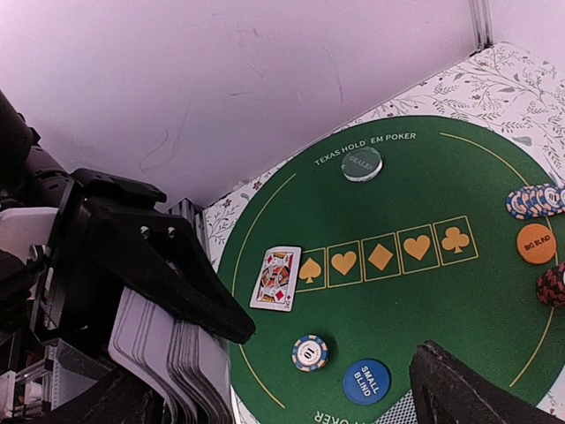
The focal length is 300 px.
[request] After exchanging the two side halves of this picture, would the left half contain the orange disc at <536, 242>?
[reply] yes
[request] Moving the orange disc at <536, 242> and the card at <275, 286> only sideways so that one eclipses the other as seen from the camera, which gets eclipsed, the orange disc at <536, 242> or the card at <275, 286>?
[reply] the card
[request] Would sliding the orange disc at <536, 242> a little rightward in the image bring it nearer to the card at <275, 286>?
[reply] no
